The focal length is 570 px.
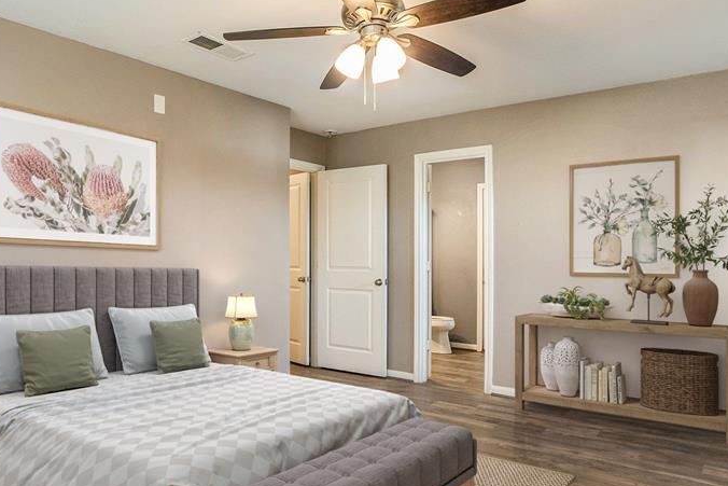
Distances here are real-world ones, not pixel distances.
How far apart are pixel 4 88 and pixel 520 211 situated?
4001 millimetres

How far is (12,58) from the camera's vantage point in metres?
3.40

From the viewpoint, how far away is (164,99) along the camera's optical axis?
167 inches

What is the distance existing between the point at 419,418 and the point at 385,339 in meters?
3.03

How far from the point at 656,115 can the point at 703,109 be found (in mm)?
313

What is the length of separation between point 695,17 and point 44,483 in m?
4.07

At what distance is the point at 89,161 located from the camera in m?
3.75

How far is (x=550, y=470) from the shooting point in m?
3.26

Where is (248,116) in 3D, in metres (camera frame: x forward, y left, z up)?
(4.91, 0.99, 1.06)

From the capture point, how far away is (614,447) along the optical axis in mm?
3735

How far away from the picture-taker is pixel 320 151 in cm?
648

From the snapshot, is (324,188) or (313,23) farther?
(324,188)

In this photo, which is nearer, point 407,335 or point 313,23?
point 313,23

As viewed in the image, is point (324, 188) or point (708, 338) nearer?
point (708, 338)

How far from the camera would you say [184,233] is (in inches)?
171

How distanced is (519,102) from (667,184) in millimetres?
1419

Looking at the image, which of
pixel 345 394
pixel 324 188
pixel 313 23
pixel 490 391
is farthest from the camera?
pixel 324 188

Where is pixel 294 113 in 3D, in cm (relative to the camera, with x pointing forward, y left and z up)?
(553, 67, 122)

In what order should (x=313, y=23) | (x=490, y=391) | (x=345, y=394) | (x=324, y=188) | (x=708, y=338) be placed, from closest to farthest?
1. (x=345, y=394)
2. (x=313, y=23)
3. (x=708, y=338)
4. (x=490, y=391)
5. (x=324, y=188)

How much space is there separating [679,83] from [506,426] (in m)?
2.90

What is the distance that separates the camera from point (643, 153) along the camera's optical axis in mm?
4631

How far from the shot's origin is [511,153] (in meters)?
5.24

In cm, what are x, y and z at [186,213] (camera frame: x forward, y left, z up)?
(438, 137, 22)
